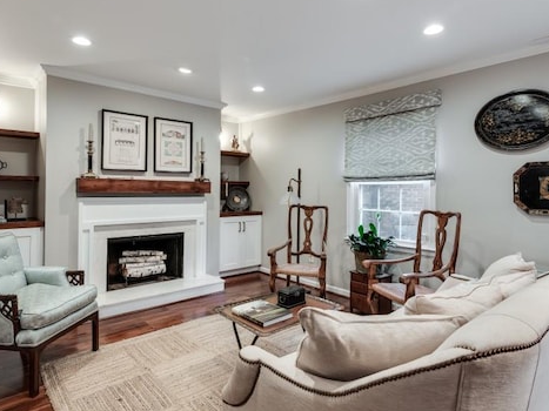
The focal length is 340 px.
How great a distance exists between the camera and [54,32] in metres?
2.54

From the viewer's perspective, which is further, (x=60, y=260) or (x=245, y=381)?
(x=60, y=260)

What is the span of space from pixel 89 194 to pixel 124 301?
1.18 metres

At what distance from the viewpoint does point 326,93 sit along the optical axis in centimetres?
418

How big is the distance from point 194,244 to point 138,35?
8.56 feet

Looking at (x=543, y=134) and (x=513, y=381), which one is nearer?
(x=513, y=381)

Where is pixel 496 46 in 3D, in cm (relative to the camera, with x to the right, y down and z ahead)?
(179, -129, 280)

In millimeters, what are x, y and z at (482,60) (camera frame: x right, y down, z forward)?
(1834, -1286, 3062)

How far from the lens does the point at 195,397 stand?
2212 mm

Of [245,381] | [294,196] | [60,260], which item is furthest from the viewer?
[294,196]

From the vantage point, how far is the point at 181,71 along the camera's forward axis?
3.41m

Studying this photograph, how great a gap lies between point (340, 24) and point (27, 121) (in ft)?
11.5

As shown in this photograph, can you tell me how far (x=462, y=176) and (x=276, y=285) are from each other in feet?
8.54

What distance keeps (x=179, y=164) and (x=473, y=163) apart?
3.21m

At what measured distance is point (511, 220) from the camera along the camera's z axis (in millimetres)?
2995

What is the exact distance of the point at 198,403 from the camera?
7.07ft

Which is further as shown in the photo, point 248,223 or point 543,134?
point 248,223

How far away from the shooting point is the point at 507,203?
3.02 metres

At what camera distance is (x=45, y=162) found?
3.39 meters

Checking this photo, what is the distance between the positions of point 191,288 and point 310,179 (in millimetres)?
2078

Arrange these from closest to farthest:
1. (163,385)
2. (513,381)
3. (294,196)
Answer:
1. (513,381)
2. (163,385)
3. (294,196)

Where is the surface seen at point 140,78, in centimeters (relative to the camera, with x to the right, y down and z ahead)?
(-143, -136, 361)

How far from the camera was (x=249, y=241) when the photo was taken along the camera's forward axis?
5.31 m
